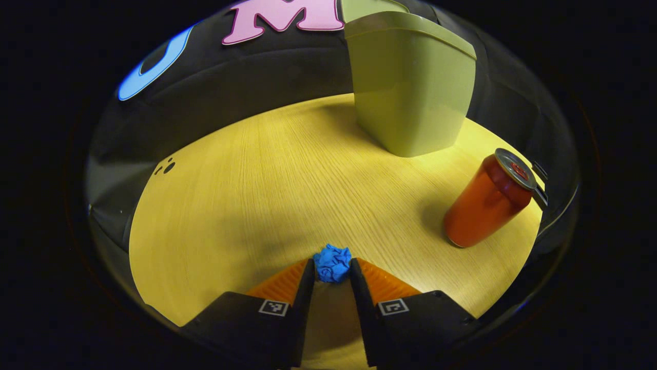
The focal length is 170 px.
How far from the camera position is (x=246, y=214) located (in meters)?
0.19

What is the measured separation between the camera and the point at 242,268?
0.14 m

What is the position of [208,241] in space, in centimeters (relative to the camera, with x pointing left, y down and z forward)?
(16.0, 7.8, 16.3)

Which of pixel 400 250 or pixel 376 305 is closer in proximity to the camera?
pixel 376 305

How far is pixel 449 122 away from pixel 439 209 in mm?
167

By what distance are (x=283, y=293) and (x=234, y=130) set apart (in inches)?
18.78

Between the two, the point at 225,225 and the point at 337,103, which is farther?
the point at 337,103

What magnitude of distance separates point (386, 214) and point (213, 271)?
22.1cm

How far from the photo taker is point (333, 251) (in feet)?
0.45

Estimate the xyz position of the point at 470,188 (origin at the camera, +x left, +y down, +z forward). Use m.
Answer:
(-0.136, -0.001, 0.114)

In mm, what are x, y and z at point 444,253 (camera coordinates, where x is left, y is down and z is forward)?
(-124, 78, 132)

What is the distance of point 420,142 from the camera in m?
0.22

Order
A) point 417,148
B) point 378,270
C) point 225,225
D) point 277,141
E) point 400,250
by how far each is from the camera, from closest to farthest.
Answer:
point 378,270
point 400,250
point 225,225
point 417,148
point 277,141

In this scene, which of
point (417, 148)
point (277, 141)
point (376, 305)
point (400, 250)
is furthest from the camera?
point (277, 141)

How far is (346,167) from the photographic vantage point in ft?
0.77

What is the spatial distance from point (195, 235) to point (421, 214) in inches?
11.97

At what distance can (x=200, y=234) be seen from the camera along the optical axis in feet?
0.56

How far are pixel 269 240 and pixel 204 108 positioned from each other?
48.3 centimetres

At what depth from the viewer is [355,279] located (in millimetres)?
106

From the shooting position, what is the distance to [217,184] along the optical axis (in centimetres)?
23.8

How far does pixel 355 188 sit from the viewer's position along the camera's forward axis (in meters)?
0.21

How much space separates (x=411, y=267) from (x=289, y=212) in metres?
0.15
